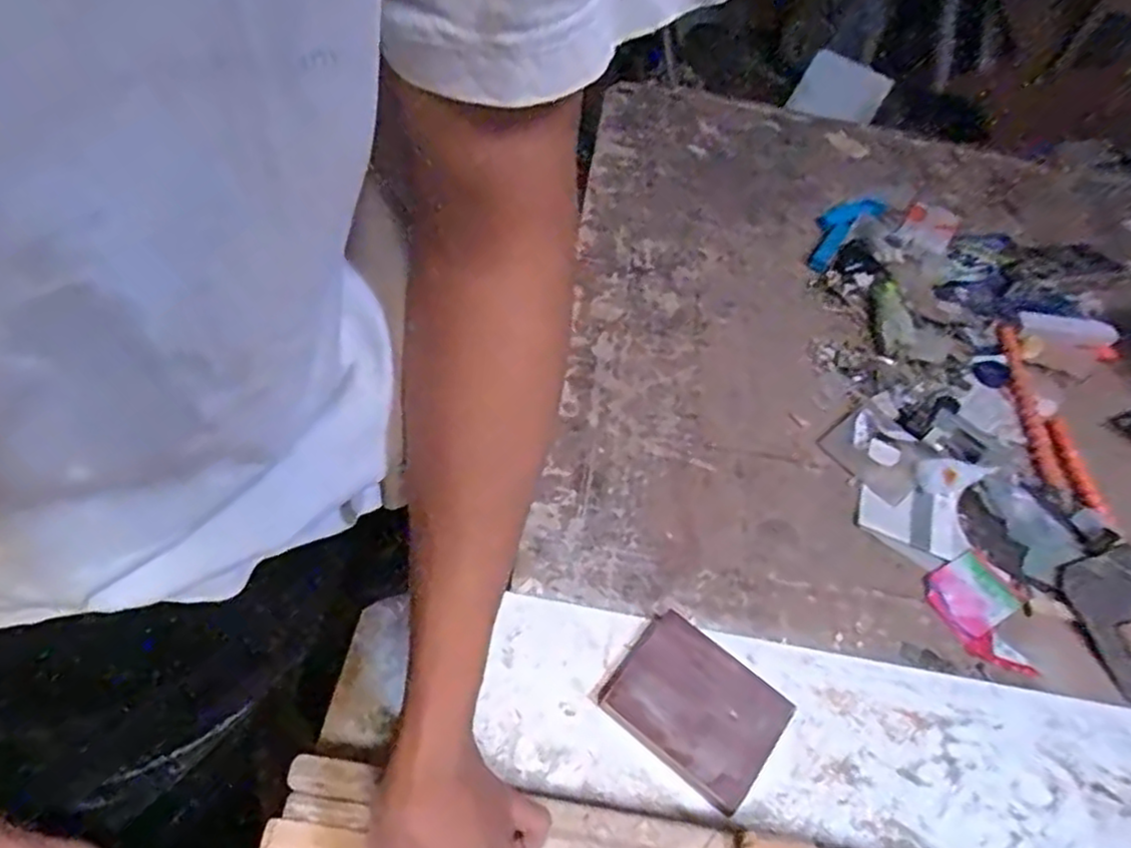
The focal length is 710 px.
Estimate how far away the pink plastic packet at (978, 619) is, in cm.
59.7
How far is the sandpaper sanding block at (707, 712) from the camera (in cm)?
51.3
